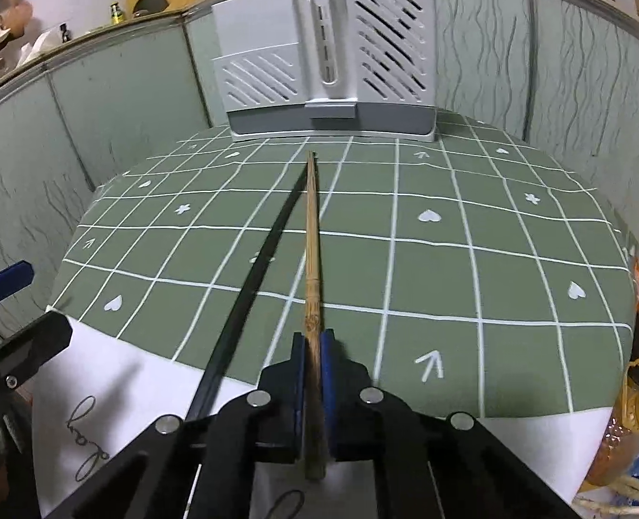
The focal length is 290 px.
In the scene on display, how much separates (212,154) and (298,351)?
0.289m

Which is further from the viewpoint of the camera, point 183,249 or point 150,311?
point 183,249

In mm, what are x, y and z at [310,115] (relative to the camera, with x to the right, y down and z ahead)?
(-8, -155, 288)

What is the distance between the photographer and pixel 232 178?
0.256 meters

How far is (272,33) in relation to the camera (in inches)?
9.51

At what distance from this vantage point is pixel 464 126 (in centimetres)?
32.0

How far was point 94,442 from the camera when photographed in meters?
0.089

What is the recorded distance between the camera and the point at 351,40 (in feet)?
0.732

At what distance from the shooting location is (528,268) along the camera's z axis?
14.4 cm

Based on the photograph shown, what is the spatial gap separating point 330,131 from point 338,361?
26.8 cm

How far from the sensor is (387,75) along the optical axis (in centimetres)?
24.1

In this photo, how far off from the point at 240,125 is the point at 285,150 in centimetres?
8.4

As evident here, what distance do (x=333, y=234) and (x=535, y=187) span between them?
0.642 ft

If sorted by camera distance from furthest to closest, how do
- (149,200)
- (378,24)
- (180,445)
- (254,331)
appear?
(149,200)
(378,24)
(254,331)
(180,445)

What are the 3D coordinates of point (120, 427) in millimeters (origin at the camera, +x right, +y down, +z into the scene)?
(-95, 79, 98)

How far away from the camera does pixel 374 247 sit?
0.554 ft

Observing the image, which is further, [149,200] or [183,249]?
[149,200]

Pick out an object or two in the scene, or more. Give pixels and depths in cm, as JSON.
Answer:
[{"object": "green checked tablecloth", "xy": [432, 272], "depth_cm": 15.1}, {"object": "black chopstick", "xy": [260, 272], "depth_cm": 16.3}, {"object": "brown wooden chopstick", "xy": [311, 243], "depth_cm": 16.9}, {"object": "white utensil holder", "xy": [326, 63], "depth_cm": 25.2}]
